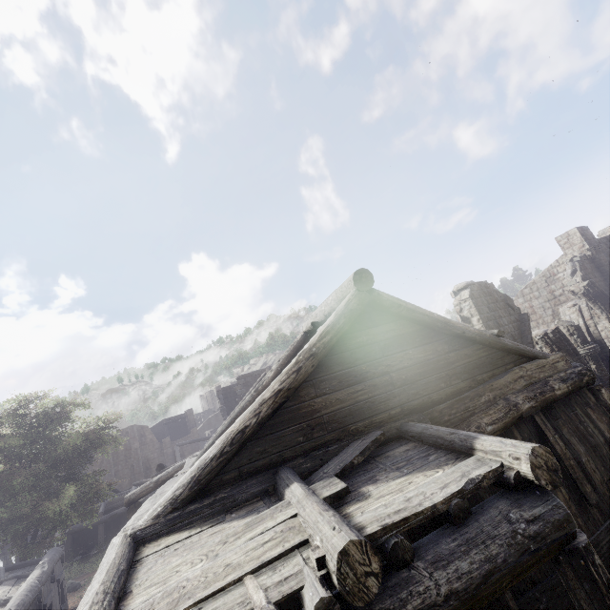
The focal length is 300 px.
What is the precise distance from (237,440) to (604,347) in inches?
716

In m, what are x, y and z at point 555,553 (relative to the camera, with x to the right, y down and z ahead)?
(2.43, 2.41, 2.96)

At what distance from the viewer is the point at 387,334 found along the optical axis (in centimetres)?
594

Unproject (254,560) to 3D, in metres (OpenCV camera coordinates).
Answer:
(-0.48, 2.45, 2.93)

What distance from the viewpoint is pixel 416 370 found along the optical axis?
590 cm

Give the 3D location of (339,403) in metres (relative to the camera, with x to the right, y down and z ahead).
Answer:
(0.60, 1.71, 5.30)

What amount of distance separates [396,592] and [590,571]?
204cm

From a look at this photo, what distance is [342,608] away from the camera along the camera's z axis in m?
2.46

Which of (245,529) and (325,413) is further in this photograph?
(325,413)

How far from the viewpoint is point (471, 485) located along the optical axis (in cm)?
322

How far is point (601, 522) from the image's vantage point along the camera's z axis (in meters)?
5.45

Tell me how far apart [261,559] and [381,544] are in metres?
1.15

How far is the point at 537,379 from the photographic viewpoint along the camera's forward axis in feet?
21.1

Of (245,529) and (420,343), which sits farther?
(420,343)

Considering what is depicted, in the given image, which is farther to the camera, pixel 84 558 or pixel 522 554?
pixel 84 558

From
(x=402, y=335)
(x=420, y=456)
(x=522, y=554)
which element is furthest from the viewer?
(x=402, y=335)

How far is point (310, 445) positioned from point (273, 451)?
61 centimetres

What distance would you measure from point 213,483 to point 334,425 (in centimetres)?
205

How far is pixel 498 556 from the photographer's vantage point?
277cm

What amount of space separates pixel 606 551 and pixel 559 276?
20.4 metres

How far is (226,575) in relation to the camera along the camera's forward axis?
2.84m

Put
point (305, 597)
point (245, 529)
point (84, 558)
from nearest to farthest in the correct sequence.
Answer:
point (305, 597), point (245, 529), point (84, 558)

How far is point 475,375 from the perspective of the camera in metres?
6.24
